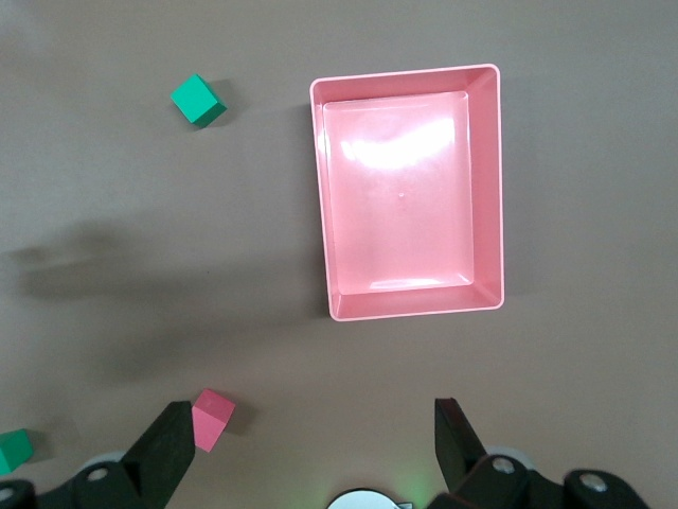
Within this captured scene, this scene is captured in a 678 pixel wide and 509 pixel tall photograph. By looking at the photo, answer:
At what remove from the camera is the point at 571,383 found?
689 millimetres

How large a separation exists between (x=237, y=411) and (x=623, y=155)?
2.452ft

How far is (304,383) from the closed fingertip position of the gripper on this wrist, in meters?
0.556

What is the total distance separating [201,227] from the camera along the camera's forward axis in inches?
25.54

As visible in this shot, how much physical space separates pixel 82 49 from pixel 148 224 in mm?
272

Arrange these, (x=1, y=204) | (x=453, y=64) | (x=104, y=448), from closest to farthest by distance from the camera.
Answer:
(x=453, y=64) < (x=1, y=204) < (x=104, y=448)

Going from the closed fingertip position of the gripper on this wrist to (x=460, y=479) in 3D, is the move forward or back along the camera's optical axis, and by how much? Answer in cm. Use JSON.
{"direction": "back", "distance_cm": 4.8}

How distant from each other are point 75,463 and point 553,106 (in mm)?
1000

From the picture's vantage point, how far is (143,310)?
0.675 metres

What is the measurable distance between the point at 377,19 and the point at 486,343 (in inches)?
20.83

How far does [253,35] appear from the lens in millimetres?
596

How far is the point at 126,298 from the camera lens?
67.1cm

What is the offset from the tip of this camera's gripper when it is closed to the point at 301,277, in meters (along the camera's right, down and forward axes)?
(-0.054, -0.026, 0.498)

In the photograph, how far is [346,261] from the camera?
2.160 feet

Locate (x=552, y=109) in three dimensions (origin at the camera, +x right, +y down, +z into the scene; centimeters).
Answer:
(31.6, -21.9, 60.9)

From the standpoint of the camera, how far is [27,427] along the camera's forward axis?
2.346ft

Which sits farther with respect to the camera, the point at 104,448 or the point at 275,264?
the point at 104,448

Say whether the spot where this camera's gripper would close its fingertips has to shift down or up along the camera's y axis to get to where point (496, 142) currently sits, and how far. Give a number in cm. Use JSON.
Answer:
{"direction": "up", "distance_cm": 20.8}

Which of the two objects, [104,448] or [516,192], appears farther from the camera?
[104,448]

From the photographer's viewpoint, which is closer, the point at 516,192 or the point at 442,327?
the point at 516,192

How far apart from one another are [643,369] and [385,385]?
435 millimetres

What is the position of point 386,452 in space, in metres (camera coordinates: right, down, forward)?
(0.078, 0.344, 0.717)

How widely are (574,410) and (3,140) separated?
102.5 centimetres

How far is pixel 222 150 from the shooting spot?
62.7cm

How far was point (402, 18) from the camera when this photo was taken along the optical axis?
589mm

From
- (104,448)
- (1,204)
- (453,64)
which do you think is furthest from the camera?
(104,448)

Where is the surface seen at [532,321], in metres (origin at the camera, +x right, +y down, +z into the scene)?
(0.313, 0.108, 0.670)
